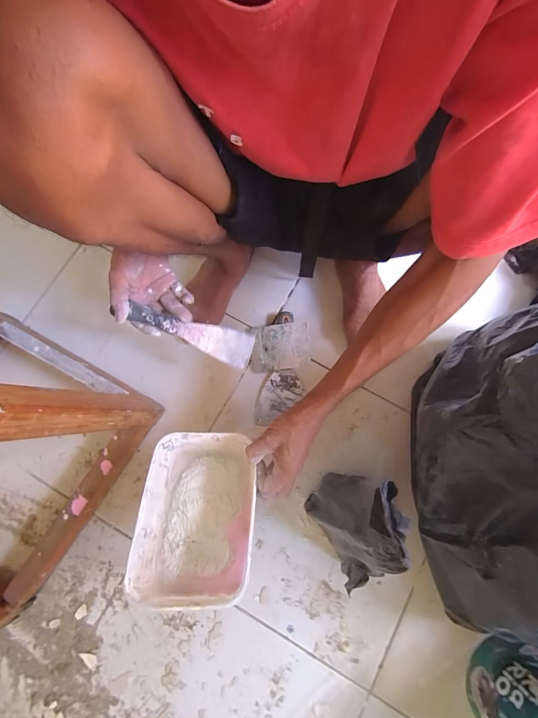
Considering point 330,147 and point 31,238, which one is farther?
point 31,238

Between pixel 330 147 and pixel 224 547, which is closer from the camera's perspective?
pixel 330 147

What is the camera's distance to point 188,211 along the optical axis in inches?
10.77

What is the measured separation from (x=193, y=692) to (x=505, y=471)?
0.539m

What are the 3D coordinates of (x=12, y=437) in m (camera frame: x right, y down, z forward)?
(-0.225, 0.069, 0.270)

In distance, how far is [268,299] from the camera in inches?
23.09

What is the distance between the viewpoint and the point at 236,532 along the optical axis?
41.8 centimetres

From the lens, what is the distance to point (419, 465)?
43.0 centimetres

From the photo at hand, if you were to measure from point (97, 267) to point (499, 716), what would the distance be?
0.900 m

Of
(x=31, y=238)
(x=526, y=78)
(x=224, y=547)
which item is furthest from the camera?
(x=31, y=238)

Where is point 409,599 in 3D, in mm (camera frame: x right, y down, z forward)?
(220, 378, 476)

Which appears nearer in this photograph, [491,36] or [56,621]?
[491,36]

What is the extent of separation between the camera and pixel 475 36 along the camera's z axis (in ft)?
0.532

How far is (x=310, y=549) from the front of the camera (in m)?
0.489

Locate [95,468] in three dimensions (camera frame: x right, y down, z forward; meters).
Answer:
(-0.265, 0.167, 0.466)

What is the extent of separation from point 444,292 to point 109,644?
669 mm

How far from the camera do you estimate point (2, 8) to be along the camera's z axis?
125 mm

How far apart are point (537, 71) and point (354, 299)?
371mm

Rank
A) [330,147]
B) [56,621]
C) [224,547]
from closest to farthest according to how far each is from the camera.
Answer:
1. [330,147]
2. [224,547]
3. [56,621]

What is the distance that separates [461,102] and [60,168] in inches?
9.22

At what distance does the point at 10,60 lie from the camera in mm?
130

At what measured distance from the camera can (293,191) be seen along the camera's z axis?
396mm

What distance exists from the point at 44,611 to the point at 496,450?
0.683 metres
